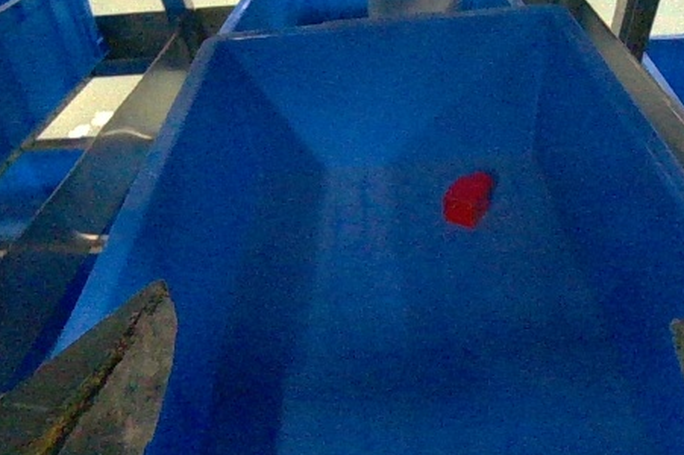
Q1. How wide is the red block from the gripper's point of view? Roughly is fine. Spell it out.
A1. five centimetres

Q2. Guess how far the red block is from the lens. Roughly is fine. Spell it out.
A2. fifty-nine centimetres

